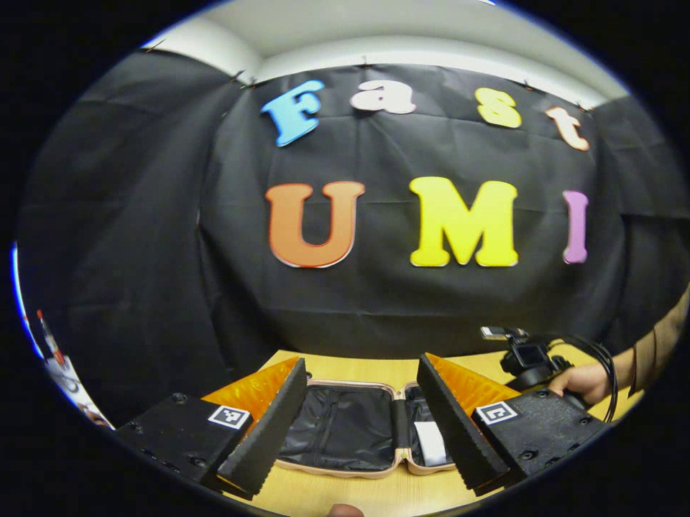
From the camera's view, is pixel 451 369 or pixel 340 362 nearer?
pixel 451 369

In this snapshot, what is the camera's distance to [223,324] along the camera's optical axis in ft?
2.191

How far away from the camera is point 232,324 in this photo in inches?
26.66

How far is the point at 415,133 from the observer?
580mm

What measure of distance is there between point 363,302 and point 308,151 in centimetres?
56.7

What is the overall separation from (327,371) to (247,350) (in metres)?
0.320

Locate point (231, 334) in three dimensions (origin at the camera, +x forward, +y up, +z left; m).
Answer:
(0.675, -0.291, 0.398)

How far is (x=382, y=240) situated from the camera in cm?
61.8

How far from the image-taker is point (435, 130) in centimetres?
56.4

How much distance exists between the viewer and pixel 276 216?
2.203 ft

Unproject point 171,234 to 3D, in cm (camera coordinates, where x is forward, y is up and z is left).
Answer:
(55.1, 8.5, 54.1)

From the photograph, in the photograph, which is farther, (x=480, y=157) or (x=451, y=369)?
(x=480, y=157)

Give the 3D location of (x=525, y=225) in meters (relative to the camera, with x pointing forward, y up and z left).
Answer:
(0.516, 0.117, -0.535)

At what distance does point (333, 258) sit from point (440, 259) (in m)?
0.296

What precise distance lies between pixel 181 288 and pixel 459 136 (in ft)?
3.325

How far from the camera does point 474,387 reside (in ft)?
0.268

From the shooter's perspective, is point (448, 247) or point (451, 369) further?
point (448, 247)

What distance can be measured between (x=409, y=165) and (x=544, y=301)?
0.665 metres

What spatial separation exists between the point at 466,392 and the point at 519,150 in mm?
811

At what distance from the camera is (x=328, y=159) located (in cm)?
65.7

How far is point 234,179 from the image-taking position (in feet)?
2.124
